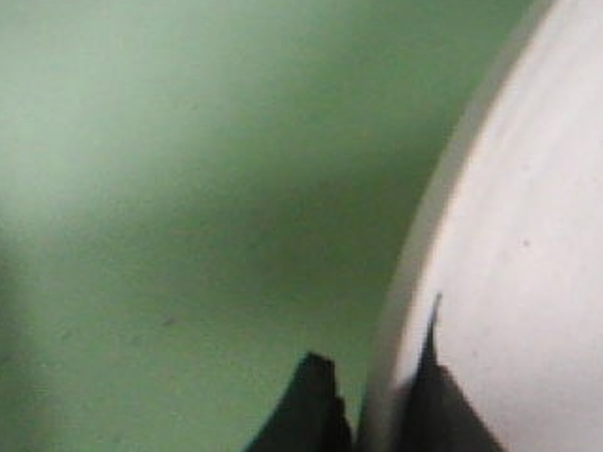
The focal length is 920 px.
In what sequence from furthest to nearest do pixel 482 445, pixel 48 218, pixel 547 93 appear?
pixel 48 218, pixel 547 93, pixel 482 445

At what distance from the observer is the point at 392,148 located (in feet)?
0.697

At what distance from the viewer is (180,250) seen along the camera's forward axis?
7.49 inches

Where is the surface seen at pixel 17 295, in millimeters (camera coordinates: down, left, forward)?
(13, 52, 176)

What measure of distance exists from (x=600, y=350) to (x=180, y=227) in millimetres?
86

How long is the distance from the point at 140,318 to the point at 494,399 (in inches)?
2.85

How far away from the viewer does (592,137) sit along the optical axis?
15.6 cm

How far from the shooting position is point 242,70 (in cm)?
20.0

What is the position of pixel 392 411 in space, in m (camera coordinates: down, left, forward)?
(0.022, -0.011, 0.111)

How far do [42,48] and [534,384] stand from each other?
0.111m

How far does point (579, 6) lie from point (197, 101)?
84mm

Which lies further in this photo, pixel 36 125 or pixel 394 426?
pixel 36 125

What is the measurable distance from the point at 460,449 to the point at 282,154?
0.116 meters

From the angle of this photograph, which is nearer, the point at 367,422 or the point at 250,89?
the point at 367,422

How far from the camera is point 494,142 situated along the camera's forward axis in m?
0.118

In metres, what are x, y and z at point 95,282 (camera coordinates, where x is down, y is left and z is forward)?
(0.011, 0.039, 0.182)

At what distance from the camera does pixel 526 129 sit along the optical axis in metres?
0.146

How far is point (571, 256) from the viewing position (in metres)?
0.157

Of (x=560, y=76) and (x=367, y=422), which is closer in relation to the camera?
(x=367, y=422)

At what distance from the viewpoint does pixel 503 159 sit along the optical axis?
14.5 cm

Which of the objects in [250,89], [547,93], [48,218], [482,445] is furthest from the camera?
[250,89]

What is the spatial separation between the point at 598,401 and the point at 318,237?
2.74 inches

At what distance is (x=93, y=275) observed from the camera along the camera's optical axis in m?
0.182
